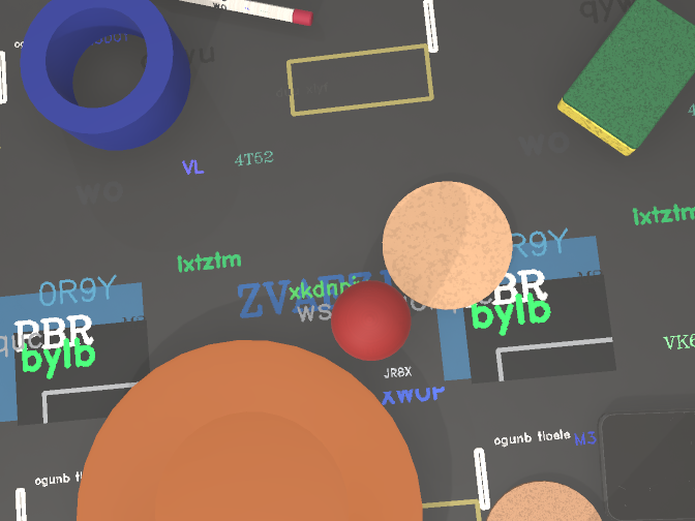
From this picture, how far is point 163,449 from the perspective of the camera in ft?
1.871

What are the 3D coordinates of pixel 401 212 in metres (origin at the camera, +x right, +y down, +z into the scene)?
(0.041, -0.036, 0.581)

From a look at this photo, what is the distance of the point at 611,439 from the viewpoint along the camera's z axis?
0.549 m

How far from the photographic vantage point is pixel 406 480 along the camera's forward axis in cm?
54.5

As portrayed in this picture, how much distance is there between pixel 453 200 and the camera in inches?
22.81

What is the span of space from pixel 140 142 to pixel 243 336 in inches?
6.66

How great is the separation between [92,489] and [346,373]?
20.2 cm

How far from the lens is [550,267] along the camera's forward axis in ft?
1.881

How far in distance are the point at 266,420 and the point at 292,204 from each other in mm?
163

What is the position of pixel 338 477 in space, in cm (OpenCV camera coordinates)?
(-0.6, 15.7, 56.2)

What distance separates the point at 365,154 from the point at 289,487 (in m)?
0.254

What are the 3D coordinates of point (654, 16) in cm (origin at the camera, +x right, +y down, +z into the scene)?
(22.2, -17.7, 56.3)

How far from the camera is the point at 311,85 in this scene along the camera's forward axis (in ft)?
1.970

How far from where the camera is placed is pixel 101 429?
1.840ft

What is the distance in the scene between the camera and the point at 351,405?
55.6 centimetres

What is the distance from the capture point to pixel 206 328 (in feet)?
1.918

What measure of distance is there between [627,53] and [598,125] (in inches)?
2.21
